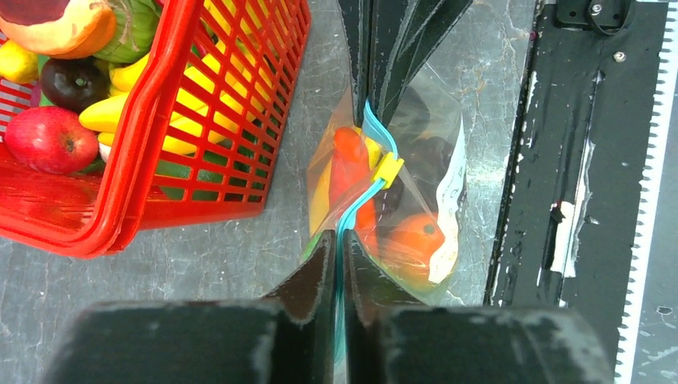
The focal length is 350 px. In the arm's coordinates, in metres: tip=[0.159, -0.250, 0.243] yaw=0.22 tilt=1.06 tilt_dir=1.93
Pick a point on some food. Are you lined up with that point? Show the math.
Food: pixel (50, 143)
Where the gripper would land if lowered straight down: (393, 243)
Gap right in the image ≈ -0.348 m
Gap up in the image ≈ 0.106 m
Image right, in the arm's axes = (cos(yaw), sin(yaw)) = (cos(0.22), sin(0.22)) = (0.976, 0.218)
Image up, in the arm's axes = (-sin(yaw), cos(yaw)) = (-0.218, 0.976)
Move = gap right × image right + gap up × image up = -0.348 × (0.976, 0.218) + 0.106 × (-0.218, 0.976) = (-0.363, 0.028) m
New position = tip + move = (0.159, -0.250) + (-0.363, 0.028) = (-0.204, -0.222) m
Distance to move = √((-0.363)² + 0.028²) = 0.364 m
Lined up (within 0.02 m)? 0.364 ≥ 0.02, so no
